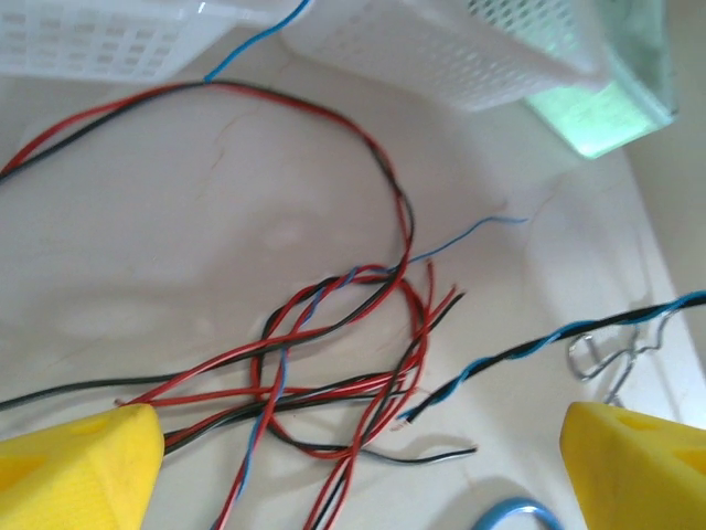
- Tell me if the table at pixel x=166, y=254 is beyond 500mm from the camera. Write 1 for yes and 0 for no.
- 0
- Say the depth of point x=276, y=98.
- 278mm.
- how far between point x=276, y=98 and the table at pixel x=166, y=254
- 127mm.
- Camera distance of point x=595, y=275?
- 445mm.
- Estimate the camera's range to point x=9, y=330.
- 175mm.
- Camera distance of point x=387, y=92?
- 339mm.
- Range to point x=111, y=335?
- 195mm.
